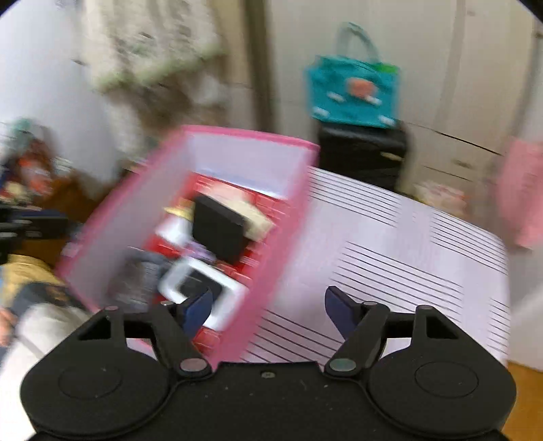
**Which is more close to camera, the surface at (222, 191) or the surface at (232, 325)?**
The surface at (232, 325)

**Give the depth of the surface at (193, 95) relative to the camera. Roughly is fine.**
106 centimetres

**The surface at (90, 152) — depth? Roughly is fine.**
118 centimetres

**How far does the camera sit from the surface at (388, 35)? Roughly is fine.**
60 centimetres

**how far the surface at (388, 35) from the surface at (193, 95)
Roughly is fine.**
91 centimetres

